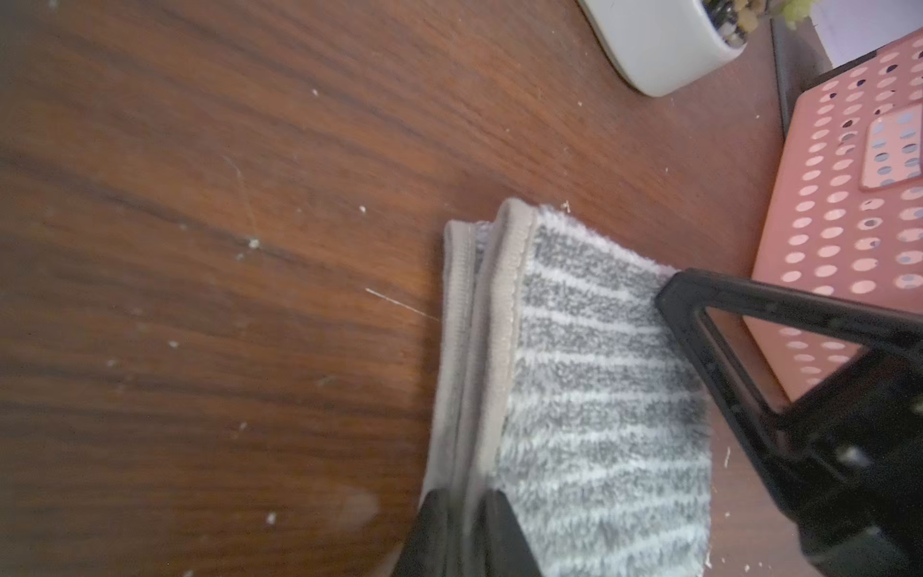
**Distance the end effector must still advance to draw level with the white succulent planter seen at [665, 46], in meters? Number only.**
0.116

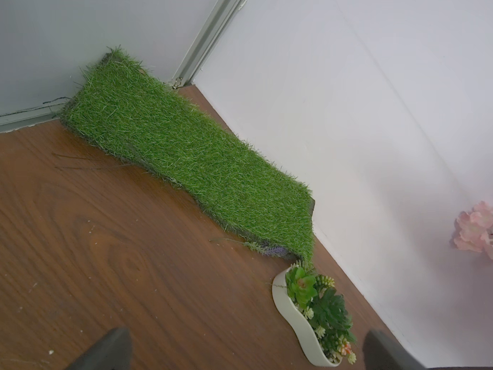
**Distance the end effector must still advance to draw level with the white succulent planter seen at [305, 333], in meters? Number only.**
0.184

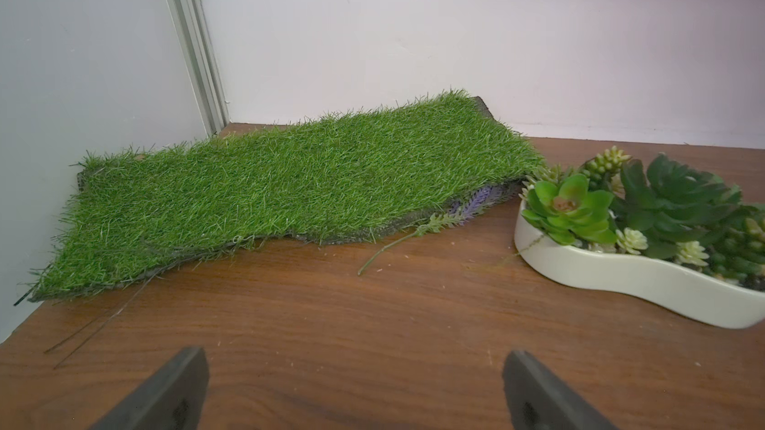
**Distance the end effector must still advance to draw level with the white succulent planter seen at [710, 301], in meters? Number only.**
0.087

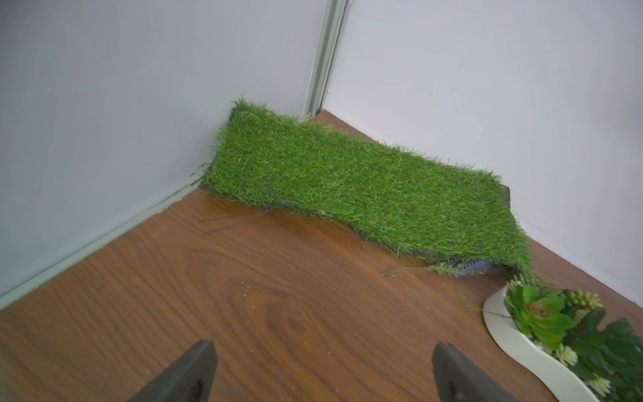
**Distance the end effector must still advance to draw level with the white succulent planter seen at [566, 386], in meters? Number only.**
0.068

